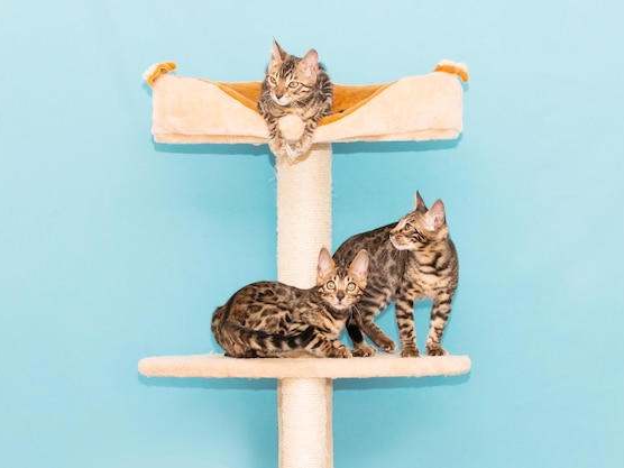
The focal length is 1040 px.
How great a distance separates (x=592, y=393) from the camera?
2873 mm

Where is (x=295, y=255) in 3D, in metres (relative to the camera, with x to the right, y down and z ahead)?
(-0.04, 0.05, 2.55)

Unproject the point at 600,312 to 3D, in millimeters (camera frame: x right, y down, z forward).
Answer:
(801, 218, 2871)

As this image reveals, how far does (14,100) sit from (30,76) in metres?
0.08

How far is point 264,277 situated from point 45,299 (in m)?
0.60

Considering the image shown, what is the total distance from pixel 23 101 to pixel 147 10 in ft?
1.39

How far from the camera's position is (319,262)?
2379 mm

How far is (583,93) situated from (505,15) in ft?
1.00

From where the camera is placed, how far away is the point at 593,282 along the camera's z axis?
2871 millimetres

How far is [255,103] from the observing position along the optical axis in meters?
2.43

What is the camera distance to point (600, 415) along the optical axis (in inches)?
113

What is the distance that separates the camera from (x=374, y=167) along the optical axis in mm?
2918

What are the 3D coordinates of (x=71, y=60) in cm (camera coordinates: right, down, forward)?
(-66, -48, 285)

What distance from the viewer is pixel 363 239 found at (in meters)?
2.56

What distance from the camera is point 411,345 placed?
2.43m

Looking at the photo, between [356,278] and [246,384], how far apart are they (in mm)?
676

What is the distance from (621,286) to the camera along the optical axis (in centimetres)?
287

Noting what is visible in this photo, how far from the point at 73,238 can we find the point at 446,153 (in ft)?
3.48
